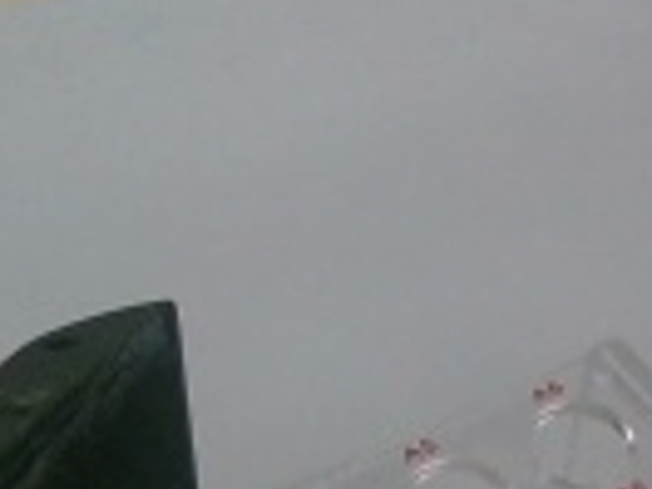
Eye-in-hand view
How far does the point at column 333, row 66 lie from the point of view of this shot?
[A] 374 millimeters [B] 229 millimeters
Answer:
[A] 374 millimeters
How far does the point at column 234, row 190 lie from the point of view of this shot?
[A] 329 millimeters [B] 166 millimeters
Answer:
[A] 329 millimeters
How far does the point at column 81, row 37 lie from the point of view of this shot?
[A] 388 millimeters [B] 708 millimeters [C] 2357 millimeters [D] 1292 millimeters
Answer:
[A] 388 millimeters
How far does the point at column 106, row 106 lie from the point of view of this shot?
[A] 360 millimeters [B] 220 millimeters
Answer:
[A] 360 millimeters
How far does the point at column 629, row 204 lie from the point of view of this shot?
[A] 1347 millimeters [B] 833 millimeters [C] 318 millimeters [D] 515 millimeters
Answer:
[C] 318 millimeters
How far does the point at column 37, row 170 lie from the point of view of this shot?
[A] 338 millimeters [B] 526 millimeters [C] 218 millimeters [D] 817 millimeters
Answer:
[A] 338 millimeters
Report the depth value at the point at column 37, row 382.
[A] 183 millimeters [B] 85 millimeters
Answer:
[B] 85 millimeters
